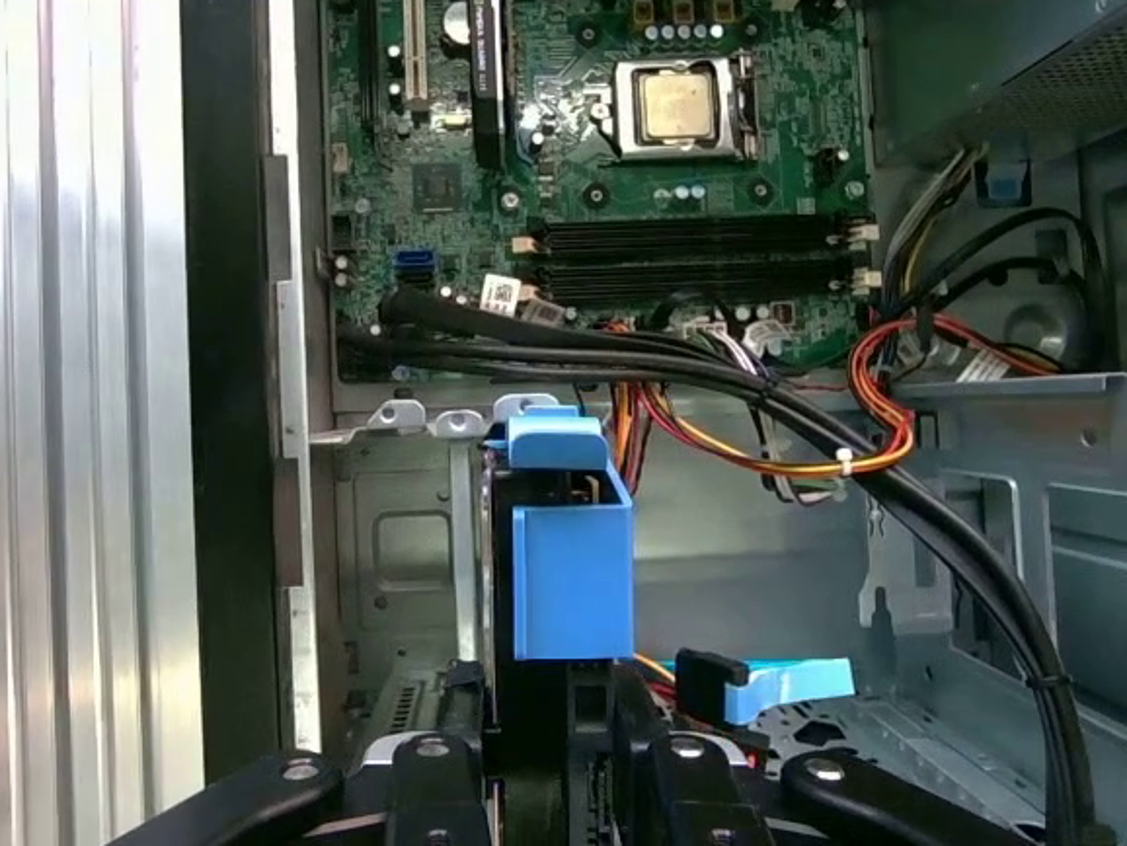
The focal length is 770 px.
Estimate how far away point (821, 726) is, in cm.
31.5
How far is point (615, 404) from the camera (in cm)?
28.7
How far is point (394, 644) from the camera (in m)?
0.35
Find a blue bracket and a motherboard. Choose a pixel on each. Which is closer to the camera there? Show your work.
Blue bracket: at (570, 548), depth ~ 12.5 cm
Motherboard: at (595, 110), depth ~ 34.6 cm
Compare the depths: 12.5 < 34.6
Answer: blue bracket
